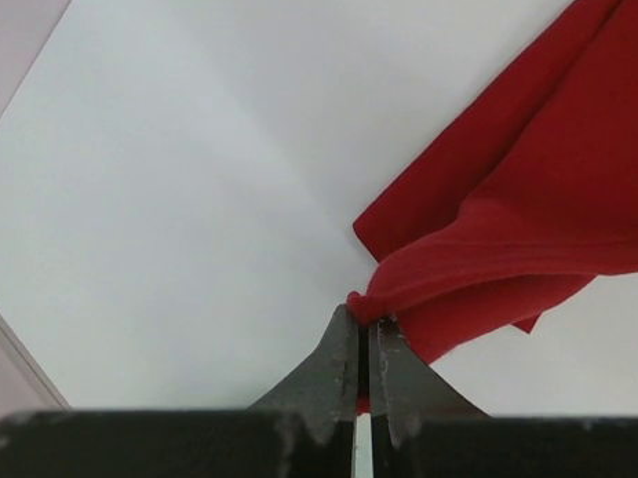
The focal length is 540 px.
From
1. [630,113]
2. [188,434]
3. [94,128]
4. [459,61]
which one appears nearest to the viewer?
[188,434]

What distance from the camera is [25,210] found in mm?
553

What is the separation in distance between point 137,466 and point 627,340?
38.2 cm

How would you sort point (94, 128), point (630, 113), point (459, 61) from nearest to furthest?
1. point (630, 113)
2. point (459, 61)
3. point (94, 128)

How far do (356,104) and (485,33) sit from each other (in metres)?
0.10

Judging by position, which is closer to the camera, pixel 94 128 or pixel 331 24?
pixel 331 24

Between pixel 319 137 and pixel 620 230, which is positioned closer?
pixel 620 230

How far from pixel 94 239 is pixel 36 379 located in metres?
0.20

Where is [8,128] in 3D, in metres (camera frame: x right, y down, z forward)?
(-0.299, -0.107, 0.553)

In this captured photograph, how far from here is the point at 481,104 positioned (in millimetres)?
360

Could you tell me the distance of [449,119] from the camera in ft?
1.24

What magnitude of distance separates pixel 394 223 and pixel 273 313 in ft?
0.43

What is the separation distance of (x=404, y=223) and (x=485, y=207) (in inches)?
2.65

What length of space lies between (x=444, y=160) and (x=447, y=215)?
39mm

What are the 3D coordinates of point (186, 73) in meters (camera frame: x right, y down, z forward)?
(-0.109, -0.137, 0.463)

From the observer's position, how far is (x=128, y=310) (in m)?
0.51

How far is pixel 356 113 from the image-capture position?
404mm

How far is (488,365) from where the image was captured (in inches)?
14.99

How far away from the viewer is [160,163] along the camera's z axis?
18.92 inches

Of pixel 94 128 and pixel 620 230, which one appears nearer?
pixel 620 230

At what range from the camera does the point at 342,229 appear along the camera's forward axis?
41.6 centimetres

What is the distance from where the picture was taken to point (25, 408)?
60.6cm

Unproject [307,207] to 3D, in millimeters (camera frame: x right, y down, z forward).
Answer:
(-8, -25, 426)
